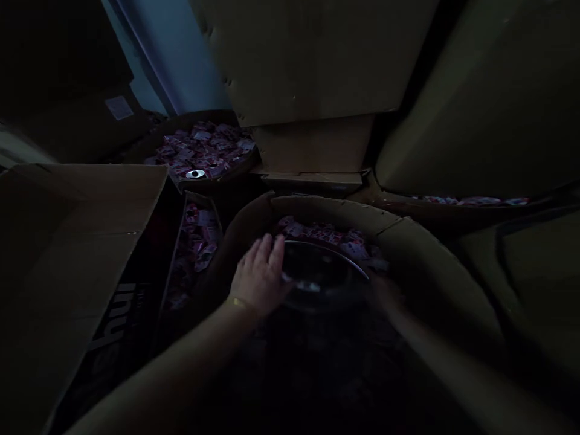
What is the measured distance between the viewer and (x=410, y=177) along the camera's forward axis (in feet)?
2.006

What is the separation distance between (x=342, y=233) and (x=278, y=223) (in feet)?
0.720

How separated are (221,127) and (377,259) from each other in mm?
1024

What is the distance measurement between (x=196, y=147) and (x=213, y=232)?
0.598m

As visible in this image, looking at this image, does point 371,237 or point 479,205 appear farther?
point 371,237

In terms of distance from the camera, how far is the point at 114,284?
216mm

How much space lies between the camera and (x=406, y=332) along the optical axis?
0.310 metres

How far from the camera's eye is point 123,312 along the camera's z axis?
0.736 feet

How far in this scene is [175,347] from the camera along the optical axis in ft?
0.604

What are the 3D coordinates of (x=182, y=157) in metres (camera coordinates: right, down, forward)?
(-0.437, -0.325, 0.732)

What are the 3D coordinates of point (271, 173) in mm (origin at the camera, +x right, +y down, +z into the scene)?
(-66, -203, 667)

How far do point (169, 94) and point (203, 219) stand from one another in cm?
107.1

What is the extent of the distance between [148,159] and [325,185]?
0.721m

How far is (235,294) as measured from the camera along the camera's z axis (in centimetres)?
24.1

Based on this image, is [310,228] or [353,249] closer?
[353,249]

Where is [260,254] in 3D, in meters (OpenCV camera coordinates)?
(-0.046, 0.076, 0.287)

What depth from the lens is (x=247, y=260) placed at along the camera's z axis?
0.948 feet

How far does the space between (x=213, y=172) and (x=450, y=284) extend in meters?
0.702

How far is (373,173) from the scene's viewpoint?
1.987ft

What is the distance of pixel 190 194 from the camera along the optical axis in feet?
1.752
